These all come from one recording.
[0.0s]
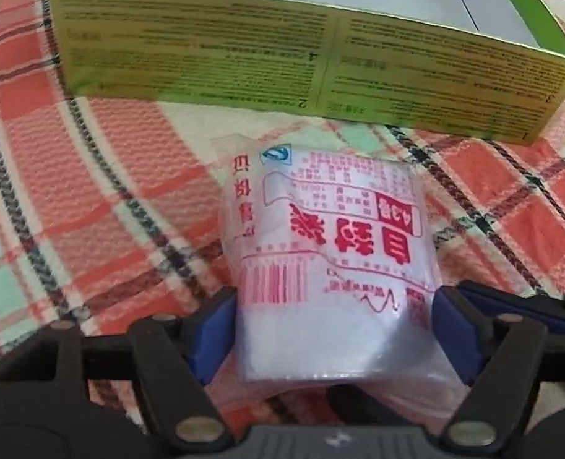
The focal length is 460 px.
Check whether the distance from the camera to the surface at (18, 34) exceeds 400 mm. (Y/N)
N
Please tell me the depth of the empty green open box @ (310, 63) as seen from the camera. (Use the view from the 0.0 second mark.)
199 mm
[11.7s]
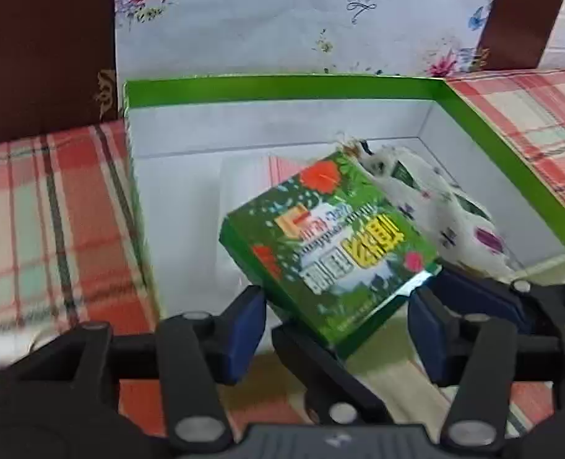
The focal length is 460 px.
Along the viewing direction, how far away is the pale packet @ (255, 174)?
285 mm
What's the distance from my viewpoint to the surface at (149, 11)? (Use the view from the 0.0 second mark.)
179 mm
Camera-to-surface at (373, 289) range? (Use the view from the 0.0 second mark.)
134 mm
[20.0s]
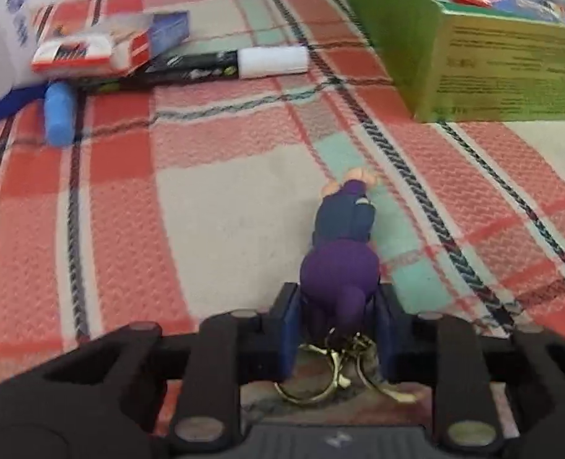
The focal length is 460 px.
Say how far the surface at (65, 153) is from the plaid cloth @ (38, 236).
51 mm
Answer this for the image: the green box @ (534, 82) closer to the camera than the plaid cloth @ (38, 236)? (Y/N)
N
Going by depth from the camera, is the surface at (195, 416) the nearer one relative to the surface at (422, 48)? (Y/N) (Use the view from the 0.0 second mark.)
Y
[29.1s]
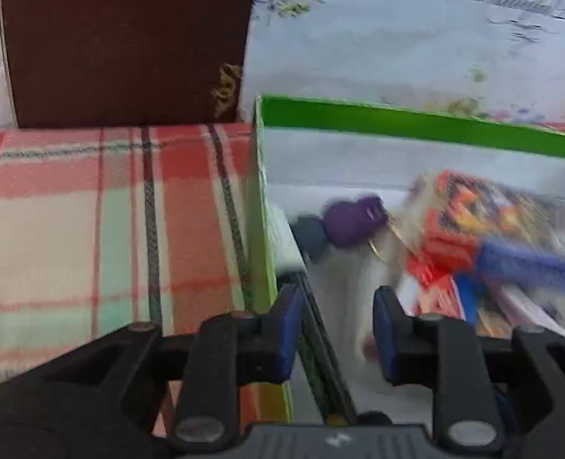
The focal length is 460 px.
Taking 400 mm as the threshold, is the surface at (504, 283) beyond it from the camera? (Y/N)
N
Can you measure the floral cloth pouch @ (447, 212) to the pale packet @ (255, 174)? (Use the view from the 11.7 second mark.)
119 mm
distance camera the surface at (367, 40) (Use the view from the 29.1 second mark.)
299 mm
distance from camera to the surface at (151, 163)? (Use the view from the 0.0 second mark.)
197 mm
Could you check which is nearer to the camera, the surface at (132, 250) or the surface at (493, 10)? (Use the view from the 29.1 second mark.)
the surface at (132, 250)
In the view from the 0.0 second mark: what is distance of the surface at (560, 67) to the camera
191 mm
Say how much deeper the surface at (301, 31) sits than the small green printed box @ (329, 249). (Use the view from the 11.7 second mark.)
249 mm
